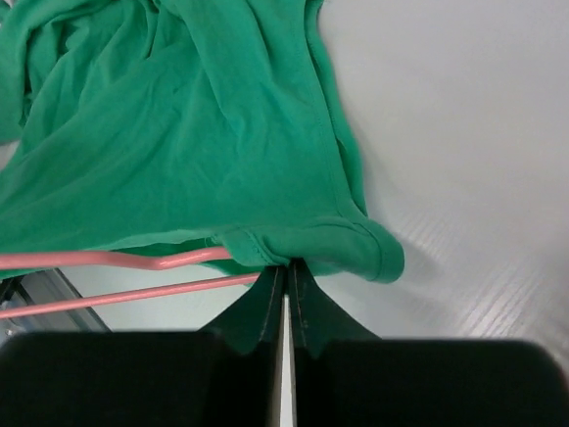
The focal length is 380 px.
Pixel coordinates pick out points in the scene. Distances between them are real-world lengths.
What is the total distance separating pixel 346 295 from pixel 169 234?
0.124 meters

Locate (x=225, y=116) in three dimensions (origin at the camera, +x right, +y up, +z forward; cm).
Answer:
(-4.4, 7.4, 29.1)

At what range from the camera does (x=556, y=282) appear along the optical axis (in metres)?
0.213

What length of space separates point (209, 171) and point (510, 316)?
0.222m

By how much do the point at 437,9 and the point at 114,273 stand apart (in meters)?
0.336

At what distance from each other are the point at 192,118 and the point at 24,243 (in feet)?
0.517

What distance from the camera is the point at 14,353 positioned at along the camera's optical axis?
34 millimetres

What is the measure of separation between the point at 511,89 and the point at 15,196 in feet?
1.215

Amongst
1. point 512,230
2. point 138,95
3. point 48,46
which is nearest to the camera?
point 512,230

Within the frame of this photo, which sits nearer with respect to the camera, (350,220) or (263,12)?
(350,220)

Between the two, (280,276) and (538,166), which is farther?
(538,166)

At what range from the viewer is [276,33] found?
28.9cm

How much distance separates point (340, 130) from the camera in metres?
0.270

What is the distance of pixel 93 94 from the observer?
330mm

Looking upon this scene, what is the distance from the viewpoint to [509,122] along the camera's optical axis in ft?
0.780

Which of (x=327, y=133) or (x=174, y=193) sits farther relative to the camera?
(x=174, y=193)

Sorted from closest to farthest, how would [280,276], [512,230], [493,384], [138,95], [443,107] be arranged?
[493,384] < [280,276] < [512,230] < [443,107] < [138,95]

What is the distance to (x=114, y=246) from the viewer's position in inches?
10.39

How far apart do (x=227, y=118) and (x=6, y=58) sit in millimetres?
243

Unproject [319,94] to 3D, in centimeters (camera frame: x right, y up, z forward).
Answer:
(2.5, 8.4, 27.2)

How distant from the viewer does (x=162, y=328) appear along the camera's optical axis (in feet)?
1.020

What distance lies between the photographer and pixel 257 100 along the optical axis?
0.937 feet

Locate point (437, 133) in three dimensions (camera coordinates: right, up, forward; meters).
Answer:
(0.102, 0.053, 0.254)
